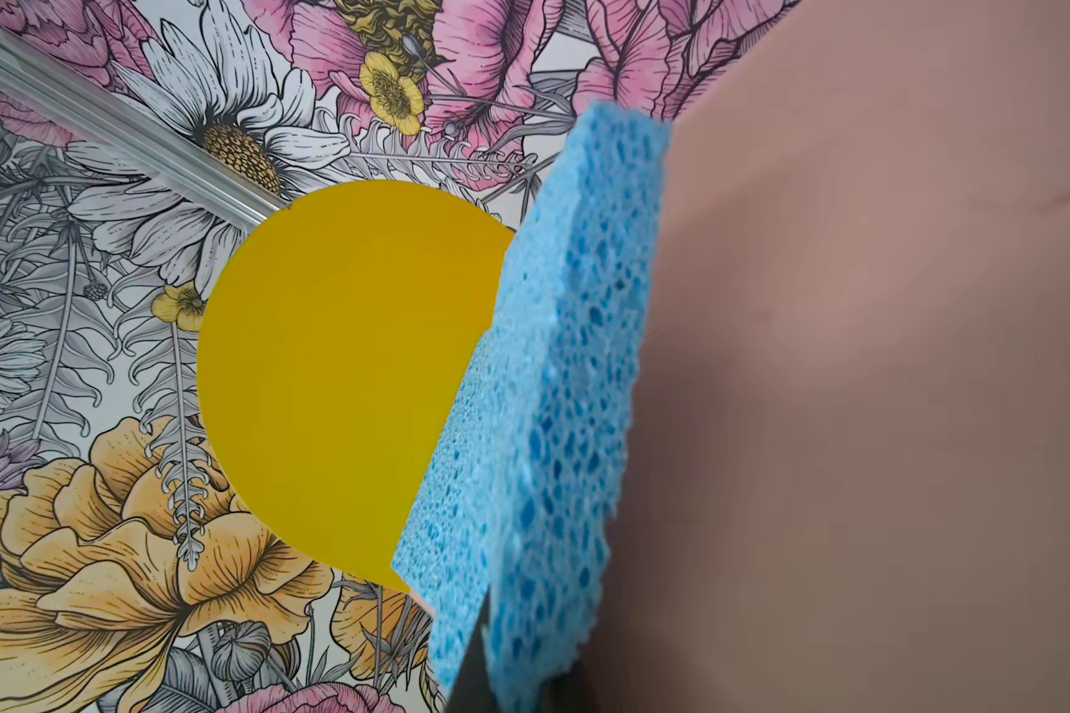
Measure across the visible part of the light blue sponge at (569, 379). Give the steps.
Actual size ~ 8.4 cm
Opposite edges: (490, 601), (661, 123)
Apparent size = sqrt((661 - 490)**2 + (601 - 123)**2) = 508 px
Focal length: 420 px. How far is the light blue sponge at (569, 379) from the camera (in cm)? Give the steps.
Depth = focal length * actual size / apparent size = 420 * 8.4 / 508 = 6.9 cm
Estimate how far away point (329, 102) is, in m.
0.392
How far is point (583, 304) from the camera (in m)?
0.071
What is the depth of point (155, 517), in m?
0.424
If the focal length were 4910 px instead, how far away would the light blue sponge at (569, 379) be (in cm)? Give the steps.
Depth = focal length * actual size / apparent size = 4910 * 8.4 / 508 = 81.2 cm
